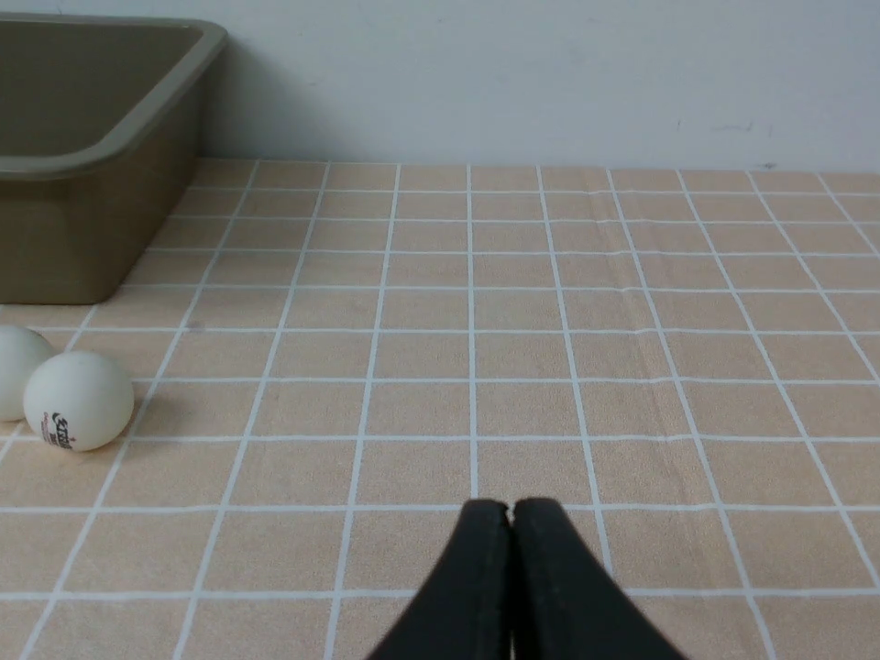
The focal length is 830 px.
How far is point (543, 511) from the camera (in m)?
0.11
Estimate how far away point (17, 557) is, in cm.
30.0
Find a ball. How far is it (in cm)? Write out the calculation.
Position in the image: (81, 400)
Edges: (62, 447), (94, 353)
Size in pixels = sqrt((94 - 62)**2 + (447 - 353)**2) = 99 px
Actual size ~ 3.8 cm
Depth = focal length * actual size / size in pixels = 830 * 3.8 / 99 = 31.9 cm
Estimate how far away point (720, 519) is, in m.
0.32
